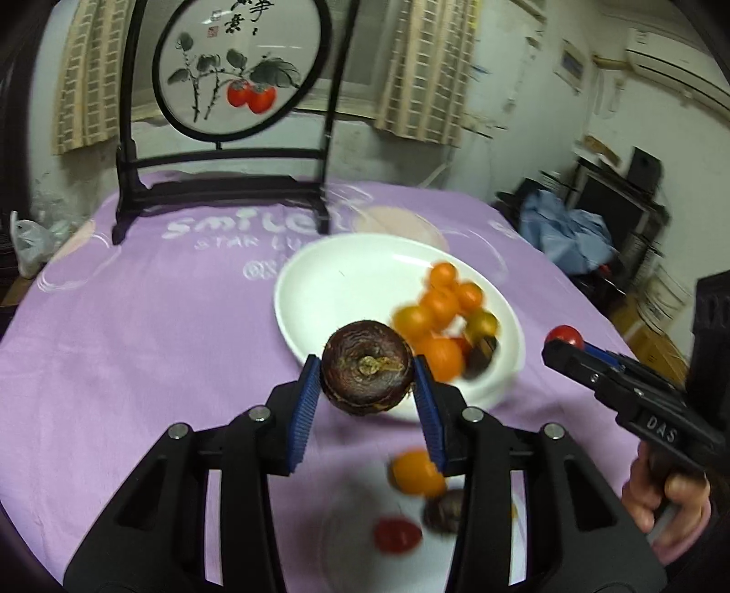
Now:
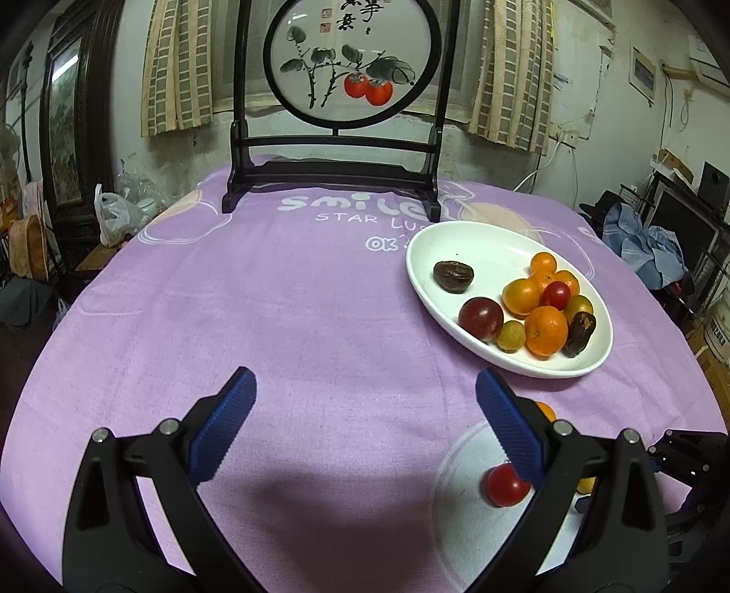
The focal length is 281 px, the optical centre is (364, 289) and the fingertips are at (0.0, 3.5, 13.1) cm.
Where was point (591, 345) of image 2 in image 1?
[494, 369]
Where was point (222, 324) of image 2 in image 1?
[106, 383]
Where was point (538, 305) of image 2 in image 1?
[428, 332]
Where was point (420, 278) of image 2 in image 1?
[287, 314]
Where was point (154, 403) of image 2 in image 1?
[66, 465]
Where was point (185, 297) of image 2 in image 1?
[75, 353]
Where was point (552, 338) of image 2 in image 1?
[443, 370]
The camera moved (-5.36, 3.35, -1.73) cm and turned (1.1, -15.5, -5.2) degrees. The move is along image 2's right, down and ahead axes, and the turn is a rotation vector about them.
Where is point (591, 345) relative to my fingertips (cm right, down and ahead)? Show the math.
Match in image 1: (494, 369)
Lens distortion: too large to triangulate
Depth by eye ≈ 21.9 cm
Right of the camera ≈ 23.8 cm
Down from the camera ≈ 5.9 cm
From the fingertips = (right, down, depth) - fingertips = (23.8, 5.9, 21.9) - (0.0, 3.5, 13.1) = (23.8, 2.4, 8.8) cm
Between the fingers? no
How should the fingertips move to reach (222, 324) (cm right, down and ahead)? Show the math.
Match in image 1: (106, 383)
Lens distortion: too large to triangulate
Depth by eye ≈ 22.3 cm
Right of the camera ≈ -12.5 cm
Down from the camera ≈ 3.1 cm
From the fingertips = (right, down, depth) - fingertips = (-12.5, 3.1, 22.3) - (0.0, 3.5, 13.1) = (-12.5, -0.4, 9.2) cm
Between the fingers? no
